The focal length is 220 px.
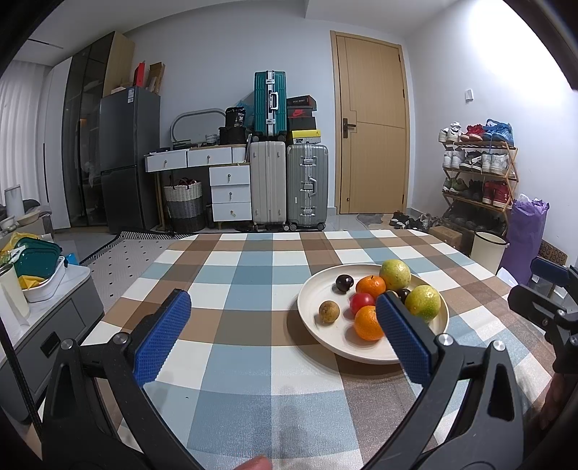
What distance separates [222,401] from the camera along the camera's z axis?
144 mm

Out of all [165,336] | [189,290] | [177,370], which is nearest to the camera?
[165,336]

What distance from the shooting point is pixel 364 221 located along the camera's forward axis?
7.044ft

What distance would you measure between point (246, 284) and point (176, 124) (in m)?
2.239

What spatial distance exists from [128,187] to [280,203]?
1426 mm

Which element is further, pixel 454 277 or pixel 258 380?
pixel 454 277

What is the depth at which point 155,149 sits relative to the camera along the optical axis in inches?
76.16

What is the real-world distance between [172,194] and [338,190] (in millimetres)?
1673

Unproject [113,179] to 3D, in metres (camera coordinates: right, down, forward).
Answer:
(-1.605, -0.454, 1.621)

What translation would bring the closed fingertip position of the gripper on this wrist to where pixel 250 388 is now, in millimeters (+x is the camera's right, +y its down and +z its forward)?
(-29, 111, 31)

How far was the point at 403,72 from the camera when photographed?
1916 millimetres

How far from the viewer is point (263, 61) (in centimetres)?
185.8

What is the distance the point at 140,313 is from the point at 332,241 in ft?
1.374

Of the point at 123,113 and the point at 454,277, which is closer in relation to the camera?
the point at 454,277

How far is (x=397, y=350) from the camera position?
0.076 meters

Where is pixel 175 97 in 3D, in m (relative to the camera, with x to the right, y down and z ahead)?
(-1.171, -1.394, 1.897)

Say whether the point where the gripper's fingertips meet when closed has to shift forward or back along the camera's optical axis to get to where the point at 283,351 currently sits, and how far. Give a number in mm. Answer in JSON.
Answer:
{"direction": "forward", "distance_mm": 78}

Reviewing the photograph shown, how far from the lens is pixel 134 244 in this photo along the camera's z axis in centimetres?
157.1

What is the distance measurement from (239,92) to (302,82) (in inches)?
26.09

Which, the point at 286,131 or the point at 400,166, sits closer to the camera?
the point at 286,131

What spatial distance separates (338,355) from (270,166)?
168.8cm

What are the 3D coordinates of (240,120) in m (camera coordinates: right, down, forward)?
(-0.365, -0.890, 1.696)

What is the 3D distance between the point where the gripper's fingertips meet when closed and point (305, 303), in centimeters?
15.0

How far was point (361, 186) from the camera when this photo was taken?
2.348 m

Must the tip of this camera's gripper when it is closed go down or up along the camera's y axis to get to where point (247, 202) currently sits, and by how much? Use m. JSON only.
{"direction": "up", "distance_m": 0.240}

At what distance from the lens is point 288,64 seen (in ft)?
6.194

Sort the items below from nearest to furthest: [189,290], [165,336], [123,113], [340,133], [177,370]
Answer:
[165,336] → [177,370] → [189,290] → [123,113] → [340,133]
